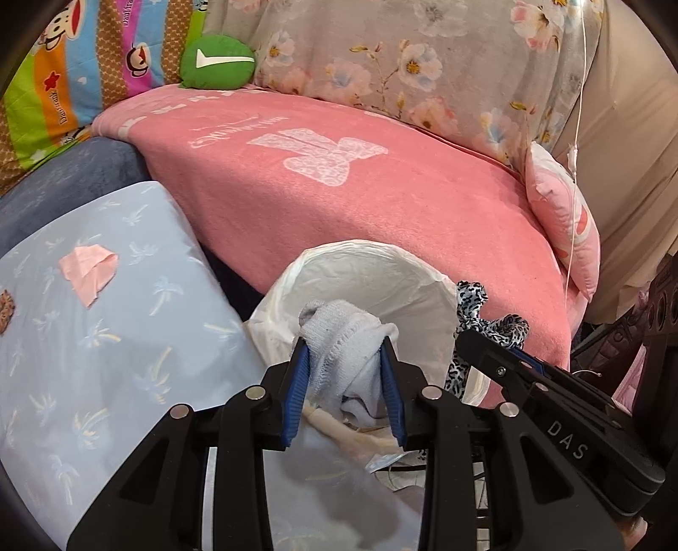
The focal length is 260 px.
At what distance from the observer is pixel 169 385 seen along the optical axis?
171 mm

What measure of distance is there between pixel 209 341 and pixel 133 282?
0.416 ft

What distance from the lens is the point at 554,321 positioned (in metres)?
0.30

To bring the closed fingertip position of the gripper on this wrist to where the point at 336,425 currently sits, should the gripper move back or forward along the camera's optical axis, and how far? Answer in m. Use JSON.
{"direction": "forward", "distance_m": 0.046}

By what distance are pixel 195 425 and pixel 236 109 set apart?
77.5 centimetres

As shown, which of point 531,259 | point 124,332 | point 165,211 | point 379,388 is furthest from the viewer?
point 531,259

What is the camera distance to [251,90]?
816 millimetres

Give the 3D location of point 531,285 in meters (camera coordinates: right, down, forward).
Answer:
(0.296, 0.013, 0.337)

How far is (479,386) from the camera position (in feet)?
0.74

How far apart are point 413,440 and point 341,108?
3.108 feet

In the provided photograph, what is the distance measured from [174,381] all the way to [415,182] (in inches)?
18.94

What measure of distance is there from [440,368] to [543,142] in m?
0.82

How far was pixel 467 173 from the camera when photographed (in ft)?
1.90

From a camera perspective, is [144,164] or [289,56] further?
[289,56]

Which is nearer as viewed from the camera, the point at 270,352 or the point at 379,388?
the point at 379,388

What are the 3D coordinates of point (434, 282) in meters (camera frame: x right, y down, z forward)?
(0.116, 0.006, 0.327)

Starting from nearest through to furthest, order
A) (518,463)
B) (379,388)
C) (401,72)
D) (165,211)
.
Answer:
(518,463), (379,388), (165,211), (401,72)

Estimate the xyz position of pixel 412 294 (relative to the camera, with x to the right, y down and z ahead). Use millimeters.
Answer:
(94, 24, 358)

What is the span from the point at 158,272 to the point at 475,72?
3.131 feet

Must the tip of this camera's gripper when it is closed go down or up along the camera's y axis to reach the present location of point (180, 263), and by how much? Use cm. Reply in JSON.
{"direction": "up", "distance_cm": 5.1}

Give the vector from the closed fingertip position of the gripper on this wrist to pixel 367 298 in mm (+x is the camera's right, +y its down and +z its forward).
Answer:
(34, -3, 261)

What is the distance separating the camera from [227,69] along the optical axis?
0.76 m

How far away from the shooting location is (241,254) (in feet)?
1.51

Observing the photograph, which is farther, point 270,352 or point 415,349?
point 415,349

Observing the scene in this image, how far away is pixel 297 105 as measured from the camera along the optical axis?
0.67 metres

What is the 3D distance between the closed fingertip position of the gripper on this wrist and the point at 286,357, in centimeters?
10.2

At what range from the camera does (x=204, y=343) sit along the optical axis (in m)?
0.21
